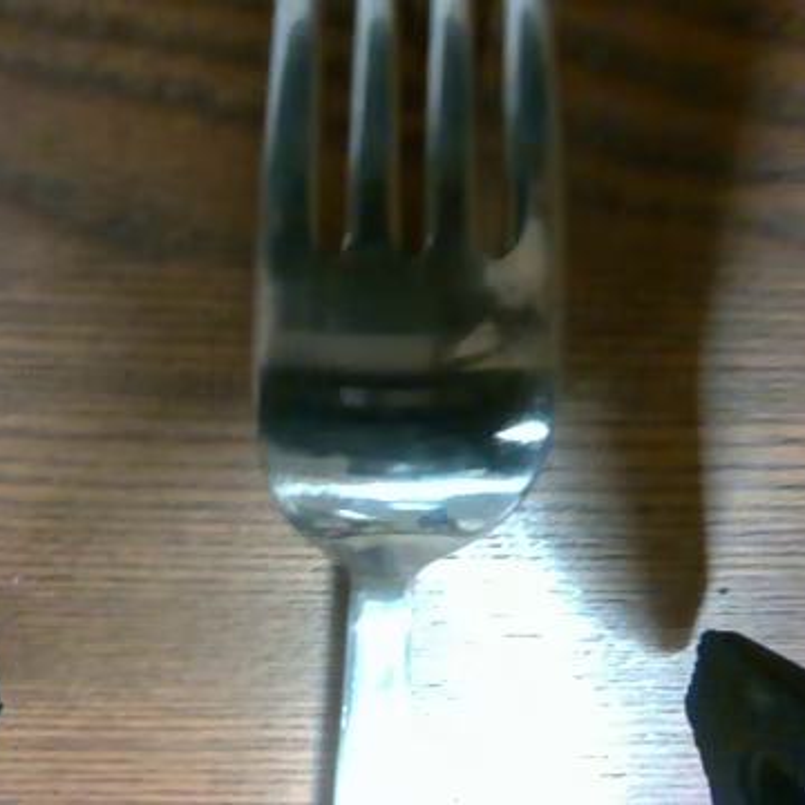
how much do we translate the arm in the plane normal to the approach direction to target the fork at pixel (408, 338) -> 0.007 m right, 0.050 m up
